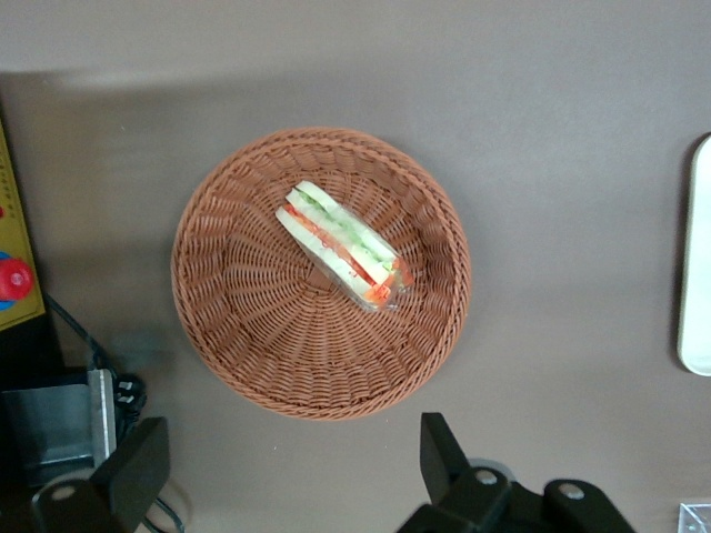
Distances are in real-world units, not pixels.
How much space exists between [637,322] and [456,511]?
1.587 ft

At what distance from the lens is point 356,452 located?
521 mm

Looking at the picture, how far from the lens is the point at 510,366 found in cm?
49.2

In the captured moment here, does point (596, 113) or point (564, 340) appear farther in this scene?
point (564, 340)

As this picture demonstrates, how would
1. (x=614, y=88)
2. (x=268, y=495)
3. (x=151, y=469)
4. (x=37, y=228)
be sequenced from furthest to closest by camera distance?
(x=268, y=495) → (x=37, y=228) → (x=614, y=88) → (x=151, y=469)

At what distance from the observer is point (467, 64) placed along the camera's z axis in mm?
426

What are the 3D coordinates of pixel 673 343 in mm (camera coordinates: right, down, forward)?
(354, 80, 481)

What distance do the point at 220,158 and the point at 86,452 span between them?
35.8cm

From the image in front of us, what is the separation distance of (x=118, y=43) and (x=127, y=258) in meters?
0.220

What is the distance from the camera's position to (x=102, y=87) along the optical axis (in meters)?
0.441

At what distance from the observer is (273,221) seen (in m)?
0.448

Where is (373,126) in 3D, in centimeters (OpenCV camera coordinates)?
(1.6, -15.0, 44.1)

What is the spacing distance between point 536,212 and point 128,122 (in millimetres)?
439

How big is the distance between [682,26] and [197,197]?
492 mm

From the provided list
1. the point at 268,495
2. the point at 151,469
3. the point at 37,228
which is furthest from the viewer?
the point at 268,495

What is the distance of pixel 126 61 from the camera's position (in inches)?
17.12

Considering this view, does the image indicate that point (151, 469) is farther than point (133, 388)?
No

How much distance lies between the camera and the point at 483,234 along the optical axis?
461mm

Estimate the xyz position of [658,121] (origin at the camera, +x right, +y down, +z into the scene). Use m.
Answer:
(0.303, -0.152, 0.432)

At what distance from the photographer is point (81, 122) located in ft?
1.473

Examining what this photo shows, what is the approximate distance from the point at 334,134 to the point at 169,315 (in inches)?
11.01

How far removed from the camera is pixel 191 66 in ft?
1.424

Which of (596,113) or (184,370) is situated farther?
(184,370)
